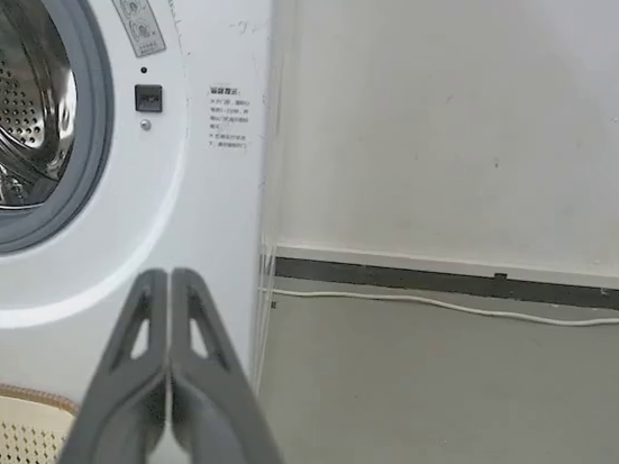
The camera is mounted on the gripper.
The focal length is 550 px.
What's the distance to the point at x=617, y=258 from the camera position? 107.6 cm
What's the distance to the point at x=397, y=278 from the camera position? 109.0 cm
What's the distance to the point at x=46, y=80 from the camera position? 77.7 cm
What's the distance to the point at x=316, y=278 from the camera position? 110.2 cm
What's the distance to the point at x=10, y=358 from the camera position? 53.8 cm
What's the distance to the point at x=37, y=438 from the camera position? 56.5 cm
